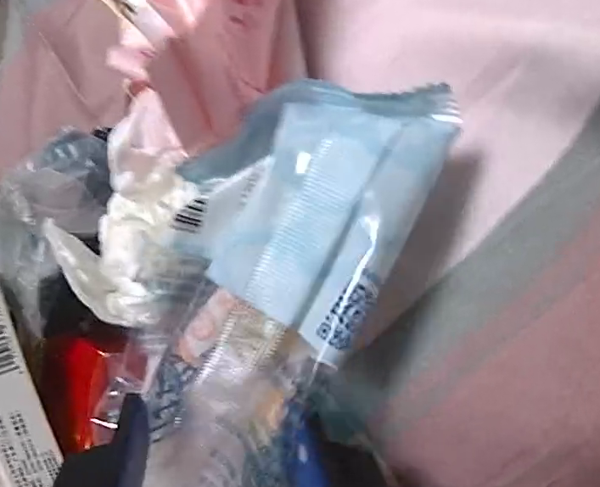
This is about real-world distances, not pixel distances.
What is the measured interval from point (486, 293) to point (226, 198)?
0.07 m

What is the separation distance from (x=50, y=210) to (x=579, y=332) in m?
0.17

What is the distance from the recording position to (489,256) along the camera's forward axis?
12.6 cm

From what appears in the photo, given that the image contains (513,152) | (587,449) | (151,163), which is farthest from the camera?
(151,163)

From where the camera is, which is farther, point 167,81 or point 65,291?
point 65,291

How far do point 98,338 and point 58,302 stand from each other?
2.0 cm

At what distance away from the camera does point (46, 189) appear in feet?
0.58

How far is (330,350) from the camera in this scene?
0.371ft

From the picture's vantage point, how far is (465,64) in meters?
0.14

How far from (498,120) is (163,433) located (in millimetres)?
117

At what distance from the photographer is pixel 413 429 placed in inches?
5.06

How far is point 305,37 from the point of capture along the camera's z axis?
0.17 meters

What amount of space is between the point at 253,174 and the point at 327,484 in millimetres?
78

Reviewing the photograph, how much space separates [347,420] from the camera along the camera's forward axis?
0.14 m

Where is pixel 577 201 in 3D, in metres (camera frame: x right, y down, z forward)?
(0.068, -0.011, 0.114)

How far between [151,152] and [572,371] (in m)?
0.13

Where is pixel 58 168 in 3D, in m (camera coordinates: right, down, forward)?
(-0.091, -0.030, 0.184)

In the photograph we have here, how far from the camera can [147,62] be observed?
0.13 metres

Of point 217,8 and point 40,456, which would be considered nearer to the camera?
point 217,8

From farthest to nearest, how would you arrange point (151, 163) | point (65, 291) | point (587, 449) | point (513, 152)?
1. point (65, 291)
2. point (151, 163)
3. point (513, 152)
4. point (587, 449)

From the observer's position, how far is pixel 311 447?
0.10m

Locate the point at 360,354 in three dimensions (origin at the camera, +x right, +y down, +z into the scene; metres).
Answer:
(0.017, 0.030, 0.141)

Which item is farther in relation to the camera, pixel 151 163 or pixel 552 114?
pixel 151 163
